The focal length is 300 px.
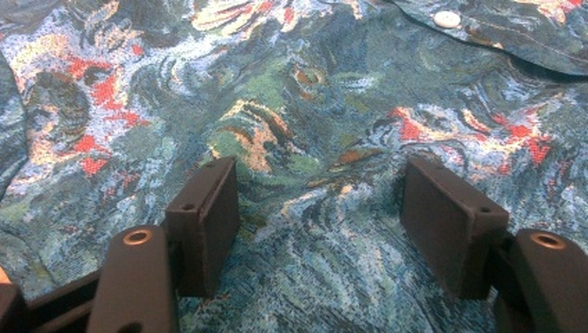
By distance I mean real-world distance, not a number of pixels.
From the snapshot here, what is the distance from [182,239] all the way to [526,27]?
0.641ft

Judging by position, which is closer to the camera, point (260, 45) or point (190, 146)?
point (190, 146)

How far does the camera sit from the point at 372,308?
0.09m

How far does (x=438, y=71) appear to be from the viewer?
14.4 centimetres

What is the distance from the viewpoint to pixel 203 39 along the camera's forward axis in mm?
158

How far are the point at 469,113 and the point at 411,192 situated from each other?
0.07 metres

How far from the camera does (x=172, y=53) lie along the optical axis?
15.0 cm

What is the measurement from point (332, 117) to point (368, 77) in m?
0.03

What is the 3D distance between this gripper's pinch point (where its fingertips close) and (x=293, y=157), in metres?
0.02

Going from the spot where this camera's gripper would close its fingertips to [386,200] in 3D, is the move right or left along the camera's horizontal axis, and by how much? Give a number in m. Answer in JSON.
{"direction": "right", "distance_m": 0.021}

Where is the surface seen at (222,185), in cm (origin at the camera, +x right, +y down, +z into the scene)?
(-1.9, 0.5, 8.1)

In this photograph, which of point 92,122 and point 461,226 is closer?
point 461,226

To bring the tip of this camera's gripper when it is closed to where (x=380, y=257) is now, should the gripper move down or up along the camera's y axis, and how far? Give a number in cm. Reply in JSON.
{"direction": "down", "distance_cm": 2.2}

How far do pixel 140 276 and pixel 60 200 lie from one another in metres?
0.08

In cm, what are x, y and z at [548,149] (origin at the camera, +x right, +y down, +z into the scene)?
(9.9, -0.7, 11.6)

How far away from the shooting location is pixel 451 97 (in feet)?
0.44

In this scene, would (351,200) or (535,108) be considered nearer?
(351,200)

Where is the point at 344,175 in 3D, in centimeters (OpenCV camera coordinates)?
(1.9, 0.3, 11.3)

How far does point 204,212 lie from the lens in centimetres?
6.9

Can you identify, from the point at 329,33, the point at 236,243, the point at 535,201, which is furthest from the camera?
the point at 329,33

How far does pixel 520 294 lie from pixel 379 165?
0.06m

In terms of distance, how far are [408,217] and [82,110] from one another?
0.14 meters

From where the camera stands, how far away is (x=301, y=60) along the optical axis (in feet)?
0.46

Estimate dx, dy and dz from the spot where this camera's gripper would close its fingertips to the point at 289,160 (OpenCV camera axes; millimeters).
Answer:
(-11, -10, 5)

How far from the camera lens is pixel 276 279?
97 mm

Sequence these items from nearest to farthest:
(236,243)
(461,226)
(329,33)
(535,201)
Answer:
(461,226), (236,243), (535,201), (329,33)

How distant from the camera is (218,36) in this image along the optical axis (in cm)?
15.9
